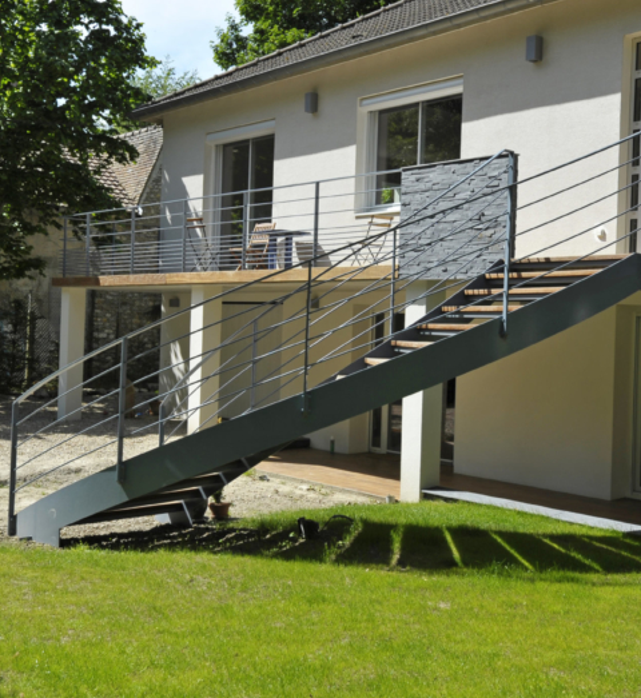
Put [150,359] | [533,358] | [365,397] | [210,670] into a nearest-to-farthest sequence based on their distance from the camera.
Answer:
1. [210,670]
2. [365,397]
3. [533,358]
4. [150,359]

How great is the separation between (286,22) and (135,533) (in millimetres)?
20262

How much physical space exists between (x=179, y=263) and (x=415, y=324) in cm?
843

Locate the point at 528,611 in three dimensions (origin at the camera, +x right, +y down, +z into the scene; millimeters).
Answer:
(1354, 1714, 5623)

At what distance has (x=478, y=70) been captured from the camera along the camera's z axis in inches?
417

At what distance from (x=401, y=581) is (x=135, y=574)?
195cm

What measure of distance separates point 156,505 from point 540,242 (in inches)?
207

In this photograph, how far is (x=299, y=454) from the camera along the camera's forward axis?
518 inches

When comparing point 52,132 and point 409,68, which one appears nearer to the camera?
point 409,68

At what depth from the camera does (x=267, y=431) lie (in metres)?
6.85

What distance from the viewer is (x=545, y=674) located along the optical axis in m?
4.56

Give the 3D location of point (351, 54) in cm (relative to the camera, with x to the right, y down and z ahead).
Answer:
(43, -402, 1146)

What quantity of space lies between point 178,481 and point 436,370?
7.51 feet

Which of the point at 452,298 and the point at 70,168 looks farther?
the point at 70,168

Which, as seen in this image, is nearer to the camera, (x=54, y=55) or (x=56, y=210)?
(x=54, y=55)

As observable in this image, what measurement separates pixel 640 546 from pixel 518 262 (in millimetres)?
2801

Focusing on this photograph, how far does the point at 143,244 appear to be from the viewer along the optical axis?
15.0m

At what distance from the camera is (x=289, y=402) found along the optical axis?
680 centimetres

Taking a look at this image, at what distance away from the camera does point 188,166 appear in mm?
15671

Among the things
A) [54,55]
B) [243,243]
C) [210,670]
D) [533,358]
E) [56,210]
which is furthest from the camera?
[56,210]

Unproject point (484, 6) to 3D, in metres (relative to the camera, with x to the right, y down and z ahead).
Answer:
(1.88, -3.94, 9.66)

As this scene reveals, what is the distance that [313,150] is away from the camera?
13.0 m

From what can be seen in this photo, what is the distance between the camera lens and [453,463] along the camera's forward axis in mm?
11292
